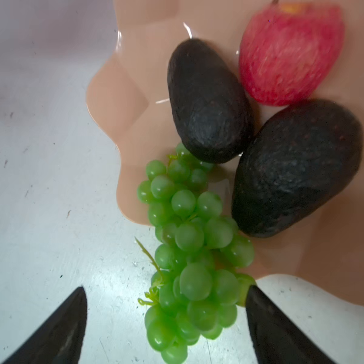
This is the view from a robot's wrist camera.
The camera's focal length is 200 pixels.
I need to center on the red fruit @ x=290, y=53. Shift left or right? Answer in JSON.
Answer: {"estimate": "right"}
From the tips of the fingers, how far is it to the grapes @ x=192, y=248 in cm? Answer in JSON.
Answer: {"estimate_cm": 4.0}
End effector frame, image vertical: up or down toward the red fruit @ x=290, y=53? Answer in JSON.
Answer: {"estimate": "up"}
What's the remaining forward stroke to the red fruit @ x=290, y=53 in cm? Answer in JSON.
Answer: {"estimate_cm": 6.4}
